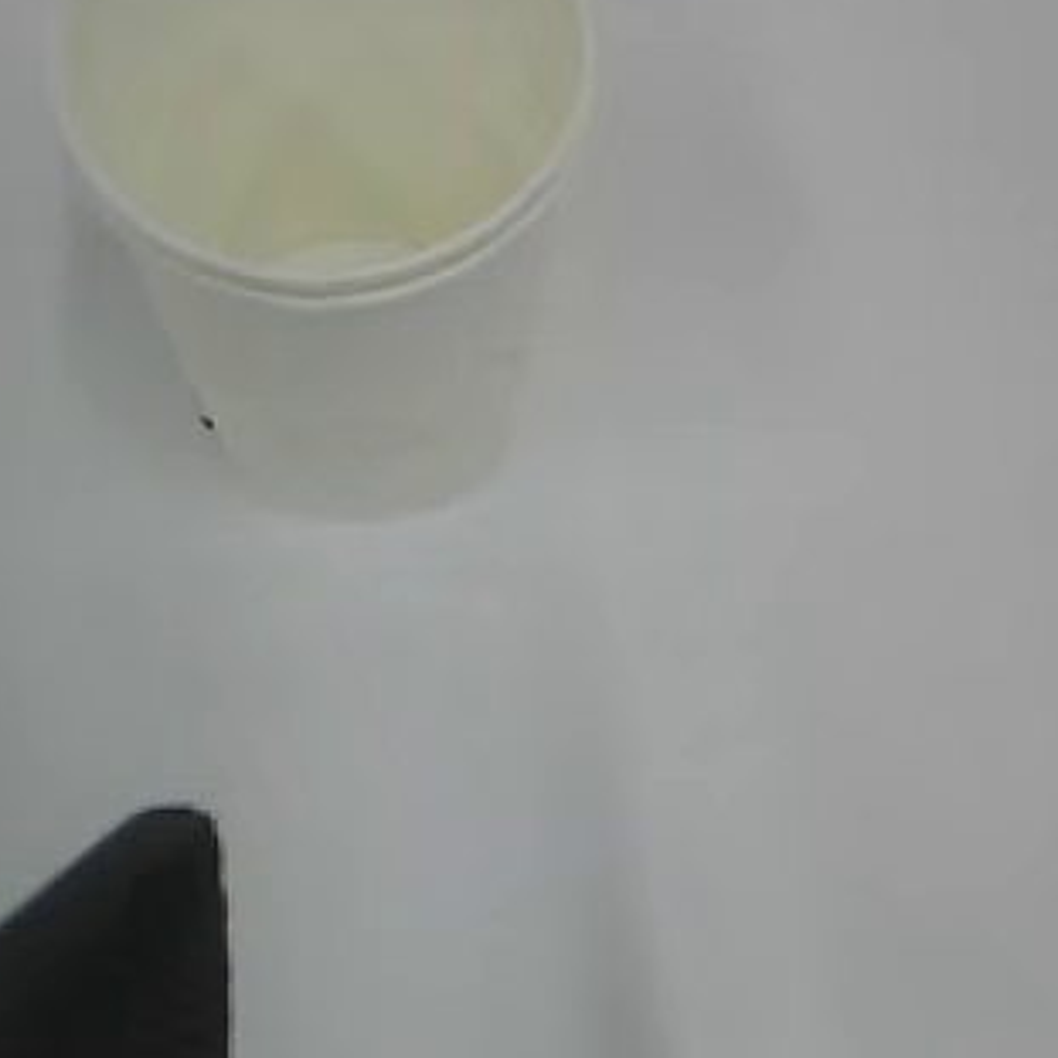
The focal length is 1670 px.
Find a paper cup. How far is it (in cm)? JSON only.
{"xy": [324, 56], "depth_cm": 25.5}
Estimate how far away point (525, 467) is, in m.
0.288
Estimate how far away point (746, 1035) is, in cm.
24.6
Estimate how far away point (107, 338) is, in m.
0.291
